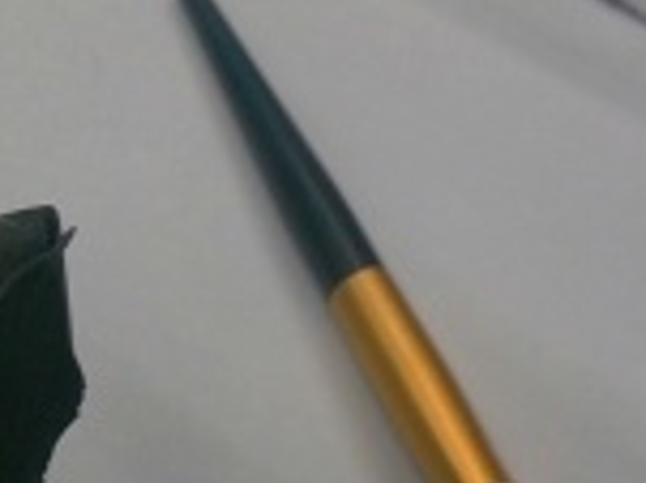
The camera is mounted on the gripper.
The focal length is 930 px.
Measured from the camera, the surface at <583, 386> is 0.177 m away.
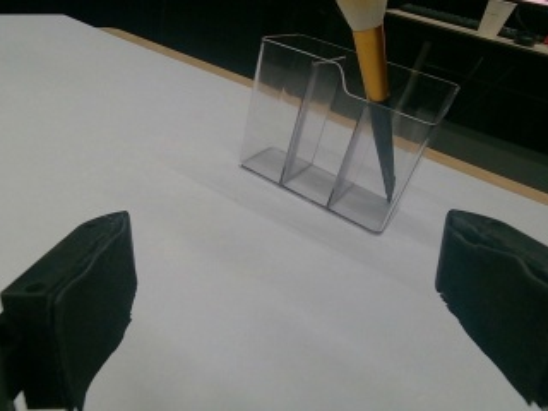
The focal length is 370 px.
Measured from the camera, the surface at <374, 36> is 0.202 m away.
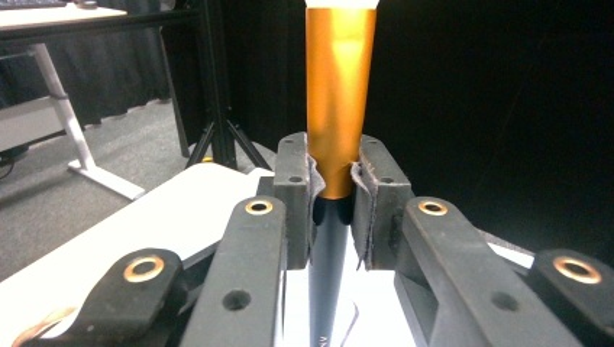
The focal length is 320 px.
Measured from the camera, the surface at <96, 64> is 1.845 m away.
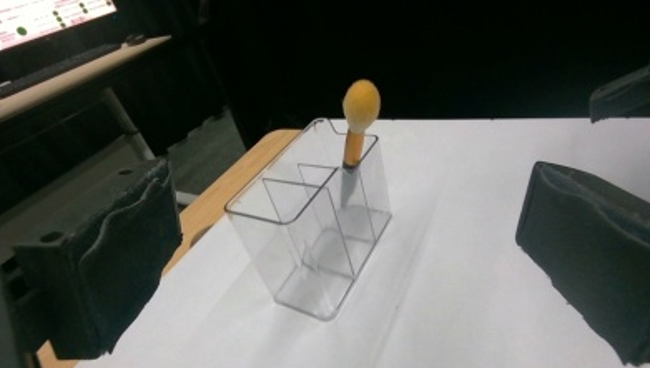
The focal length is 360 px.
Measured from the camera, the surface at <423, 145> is 0.436 m away.
